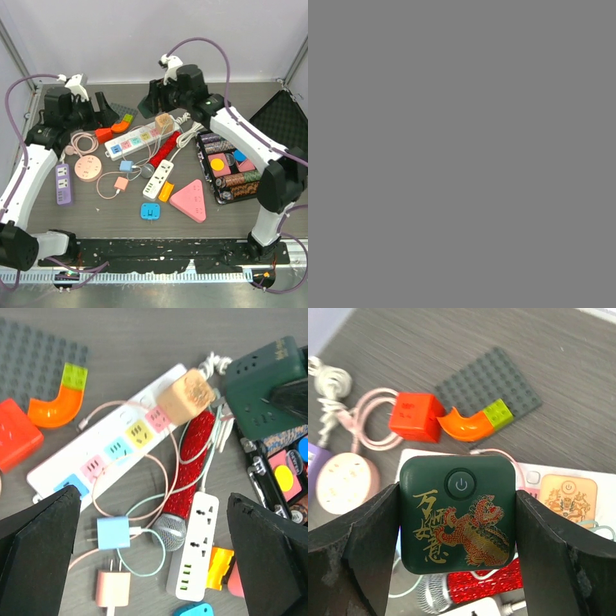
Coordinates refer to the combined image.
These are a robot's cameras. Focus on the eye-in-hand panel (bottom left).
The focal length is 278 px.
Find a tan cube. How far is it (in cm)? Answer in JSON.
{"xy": [186, 396], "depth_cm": 38.5}
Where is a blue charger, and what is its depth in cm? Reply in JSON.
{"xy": [113, 532], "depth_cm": 36.8}
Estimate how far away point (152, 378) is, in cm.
46.9
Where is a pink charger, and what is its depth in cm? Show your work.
Location: (113, 588)
Edge pixels: (96, 586), (129, 589)
Apparent span = sqrt((129 - 96)^2 + (589 - 586)^2) = 33 px
Physical span: about 4.4 cm
Depth = focal length * physical span / apparent span = 278 * 4.4 / 33 = 37.1 cm
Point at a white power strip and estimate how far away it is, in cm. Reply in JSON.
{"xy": [106, 445], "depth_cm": 38.5}
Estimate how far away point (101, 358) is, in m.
0.43
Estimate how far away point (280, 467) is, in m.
0.53
